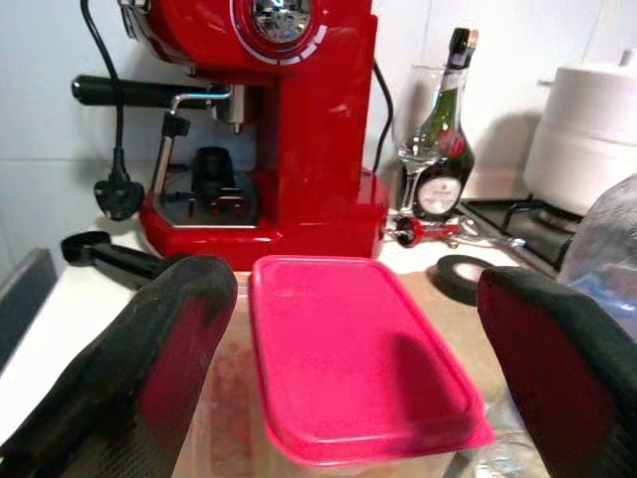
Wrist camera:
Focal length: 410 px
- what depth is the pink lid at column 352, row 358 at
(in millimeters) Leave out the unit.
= 129
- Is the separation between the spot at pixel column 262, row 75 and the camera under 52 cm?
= Yes.
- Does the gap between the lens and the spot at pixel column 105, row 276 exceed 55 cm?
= No.
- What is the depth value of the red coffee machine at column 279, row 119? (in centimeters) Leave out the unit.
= 35.9
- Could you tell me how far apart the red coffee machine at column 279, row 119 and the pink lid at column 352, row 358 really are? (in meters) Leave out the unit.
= 0.275
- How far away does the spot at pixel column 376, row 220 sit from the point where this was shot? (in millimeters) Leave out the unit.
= 426
